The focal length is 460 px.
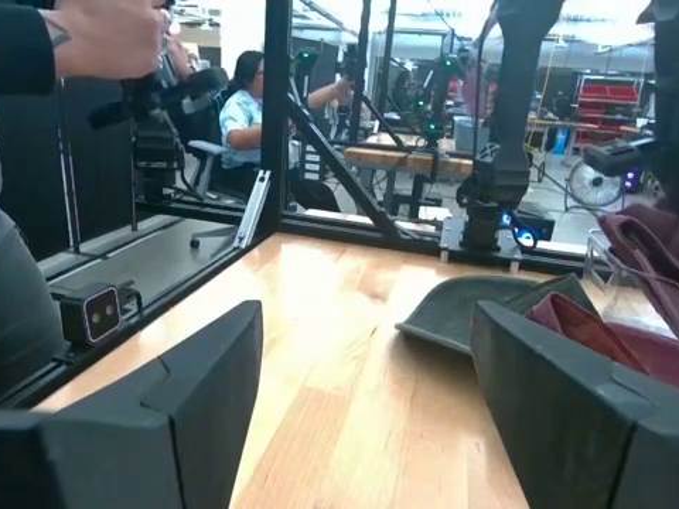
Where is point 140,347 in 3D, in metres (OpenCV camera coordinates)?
(-0.195, 0.091, 0.438)

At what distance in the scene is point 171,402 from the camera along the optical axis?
0.202ft

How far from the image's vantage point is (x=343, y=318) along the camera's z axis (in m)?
0.536

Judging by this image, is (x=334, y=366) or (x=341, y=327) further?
(x=341, y=327)

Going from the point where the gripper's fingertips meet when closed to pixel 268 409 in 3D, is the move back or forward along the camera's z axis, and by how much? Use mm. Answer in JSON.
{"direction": "forward", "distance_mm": 266}

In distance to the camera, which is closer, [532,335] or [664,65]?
[532,335]

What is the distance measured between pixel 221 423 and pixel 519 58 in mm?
697

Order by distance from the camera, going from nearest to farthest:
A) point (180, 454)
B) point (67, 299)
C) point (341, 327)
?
1. point (180, 454)
2. point (67, 299)
3. point (341, 327)

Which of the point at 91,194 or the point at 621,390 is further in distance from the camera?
the point at 91,194

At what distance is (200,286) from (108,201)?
252.0 centimetres

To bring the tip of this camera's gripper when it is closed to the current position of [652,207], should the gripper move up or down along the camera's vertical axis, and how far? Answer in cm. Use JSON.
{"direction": "up", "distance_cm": 7.0}

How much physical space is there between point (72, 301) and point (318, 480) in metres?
0.270

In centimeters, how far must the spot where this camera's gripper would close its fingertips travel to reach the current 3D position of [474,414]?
32.7

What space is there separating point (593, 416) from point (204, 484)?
0.059 m

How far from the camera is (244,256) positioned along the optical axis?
27.04 inches

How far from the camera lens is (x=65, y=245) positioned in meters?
2.532

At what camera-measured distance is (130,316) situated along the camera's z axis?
471 mm

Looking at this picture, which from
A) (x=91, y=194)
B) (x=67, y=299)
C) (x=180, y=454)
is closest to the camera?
(x=180, y=454)

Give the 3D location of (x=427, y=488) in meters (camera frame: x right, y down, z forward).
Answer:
(0.061, 0.162, 0.317)

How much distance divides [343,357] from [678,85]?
1.337 feet

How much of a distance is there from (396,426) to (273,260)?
0.370 meters

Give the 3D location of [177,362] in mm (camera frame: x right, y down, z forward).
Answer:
(-27, 18, 73)

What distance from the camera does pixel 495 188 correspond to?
703 millimetres

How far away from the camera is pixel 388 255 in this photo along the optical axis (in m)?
0.752

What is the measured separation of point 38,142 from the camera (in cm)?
225.1

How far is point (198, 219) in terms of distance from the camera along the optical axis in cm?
85.6

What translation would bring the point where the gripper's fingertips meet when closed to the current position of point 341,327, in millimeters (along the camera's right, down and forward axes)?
(-4, 63, 408)
